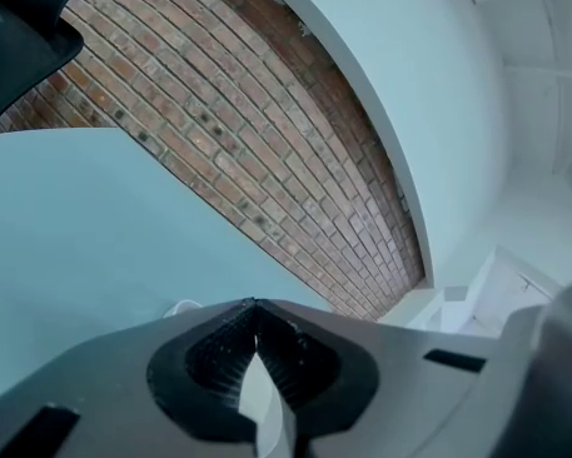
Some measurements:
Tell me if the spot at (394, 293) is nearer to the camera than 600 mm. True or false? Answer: False.
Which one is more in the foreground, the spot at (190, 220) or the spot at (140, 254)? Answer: spot at (140, 254)
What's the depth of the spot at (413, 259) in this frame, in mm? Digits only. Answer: 1393
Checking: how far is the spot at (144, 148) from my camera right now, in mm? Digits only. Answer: 489
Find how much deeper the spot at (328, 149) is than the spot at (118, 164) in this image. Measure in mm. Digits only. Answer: 407
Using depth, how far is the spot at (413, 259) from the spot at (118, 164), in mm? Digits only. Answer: 1806
